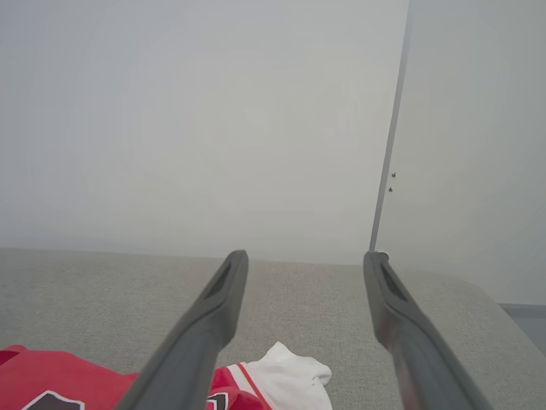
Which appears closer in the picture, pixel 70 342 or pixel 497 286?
pixel 70 342

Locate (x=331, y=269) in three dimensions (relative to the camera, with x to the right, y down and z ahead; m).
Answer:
(0.105, 0.117, 0.528)

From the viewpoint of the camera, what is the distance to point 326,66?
1.899ft

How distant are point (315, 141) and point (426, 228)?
400 millimetres

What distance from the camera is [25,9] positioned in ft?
1.871

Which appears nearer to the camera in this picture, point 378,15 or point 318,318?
point 318,318

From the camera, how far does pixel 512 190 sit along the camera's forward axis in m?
0.713

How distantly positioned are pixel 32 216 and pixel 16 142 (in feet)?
0.571

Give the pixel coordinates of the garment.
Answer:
(41, 387)

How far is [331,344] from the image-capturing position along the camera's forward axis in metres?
0.355

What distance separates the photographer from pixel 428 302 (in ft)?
1.457

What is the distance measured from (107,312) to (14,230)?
53.2cm

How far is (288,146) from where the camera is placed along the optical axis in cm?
64.9

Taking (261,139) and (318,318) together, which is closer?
(318,318)

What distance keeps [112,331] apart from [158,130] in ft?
1.360

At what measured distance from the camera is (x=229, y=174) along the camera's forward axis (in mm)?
680

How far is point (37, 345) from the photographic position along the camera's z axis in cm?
35.8

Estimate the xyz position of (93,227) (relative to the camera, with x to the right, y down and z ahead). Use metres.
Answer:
(-0.425, 0.054, 0.737)
